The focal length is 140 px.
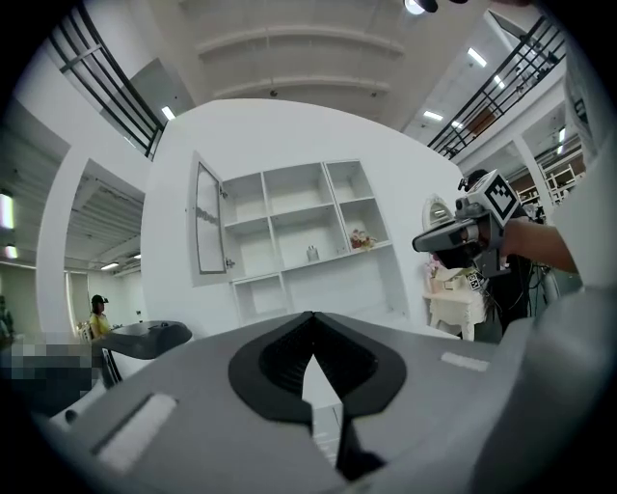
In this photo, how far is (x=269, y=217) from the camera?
79.0 cm

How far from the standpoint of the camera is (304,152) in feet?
3.781

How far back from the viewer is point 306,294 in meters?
0.980

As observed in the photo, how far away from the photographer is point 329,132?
122.7cm

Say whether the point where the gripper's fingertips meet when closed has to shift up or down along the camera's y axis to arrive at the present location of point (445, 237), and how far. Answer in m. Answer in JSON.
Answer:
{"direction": "up", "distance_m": 0.065}

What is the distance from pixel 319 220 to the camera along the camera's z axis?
1.061 meters

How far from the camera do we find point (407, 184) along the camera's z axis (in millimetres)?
1218

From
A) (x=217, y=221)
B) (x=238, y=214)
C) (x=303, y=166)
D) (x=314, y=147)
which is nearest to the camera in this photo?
(x=217, y=221)

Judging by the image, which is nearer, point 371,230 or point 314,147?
point 371,230

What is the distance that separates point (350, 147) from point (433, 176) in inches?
41.39

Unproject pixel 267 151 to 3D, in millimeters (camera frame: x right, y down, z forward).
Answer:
(-375, -820, 1122)

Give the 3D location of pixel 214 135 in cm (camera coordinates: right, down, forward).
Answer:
(-97.9, -112.3, 111.7)

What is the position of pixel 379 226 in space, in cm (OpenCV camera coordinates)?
(45.3, -12.5, 89.8)

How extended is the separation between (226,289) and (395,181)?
1701mm

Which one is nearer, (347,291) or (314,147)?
(347,291)

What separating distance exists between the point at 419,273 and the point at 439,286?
19.8cm

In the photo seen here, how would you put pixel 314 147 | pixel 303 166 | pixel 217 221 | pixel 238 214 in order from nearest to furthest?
pixel 217 221 → pixel 303 166 → pixel 238 214 → pixel 314 147

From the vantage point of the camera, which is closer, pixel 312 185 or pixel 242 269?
pixel 242 269

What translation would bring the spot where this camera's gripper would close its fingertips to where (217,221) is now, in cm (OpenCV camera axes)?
(-50.6, -18.1, 58.8)

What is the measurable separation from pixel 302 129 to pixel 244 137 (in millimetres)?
563

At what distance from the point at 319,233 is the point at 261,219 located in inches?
16.79

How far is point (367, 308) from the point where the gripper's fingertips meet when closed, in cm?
106.9

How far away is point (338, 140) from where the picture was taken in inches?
48.03

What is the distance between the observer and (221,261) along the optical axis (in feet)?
2.178

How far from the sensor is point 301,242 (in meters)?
1.025

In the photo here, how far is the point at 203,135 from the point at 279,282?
168.5cm

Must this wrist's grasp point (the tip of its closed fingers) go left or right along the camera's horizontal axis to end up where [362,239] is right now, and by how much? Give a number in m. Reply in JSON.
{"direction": "right", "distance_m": 0.290}
